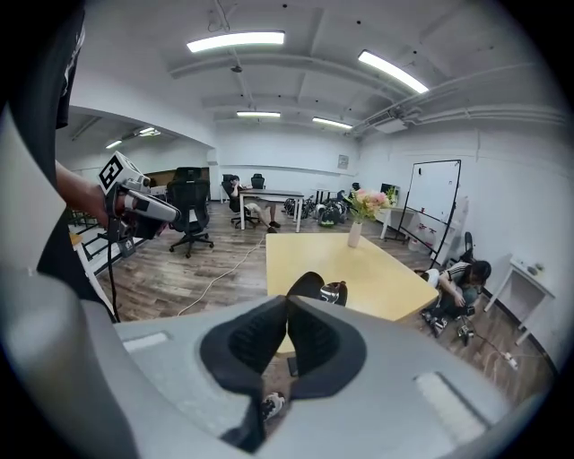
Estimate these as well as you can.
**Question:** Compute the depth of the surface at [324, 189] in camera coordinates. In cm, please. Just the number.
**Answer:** 481.3

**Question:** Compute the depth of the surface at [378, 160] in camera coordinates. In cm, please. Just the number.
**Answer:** 388.9

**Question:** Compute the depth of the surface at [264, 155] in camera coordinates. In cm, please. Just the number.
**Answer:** 467.3

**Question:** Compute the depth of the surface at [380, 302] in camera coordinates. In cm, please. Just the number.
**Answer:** 33.1

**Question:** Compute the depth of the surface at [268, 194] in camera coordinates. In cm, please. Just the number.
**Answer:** 240.2

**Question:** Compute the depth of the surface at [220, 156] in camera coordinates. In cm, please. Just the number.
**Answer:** 453.8

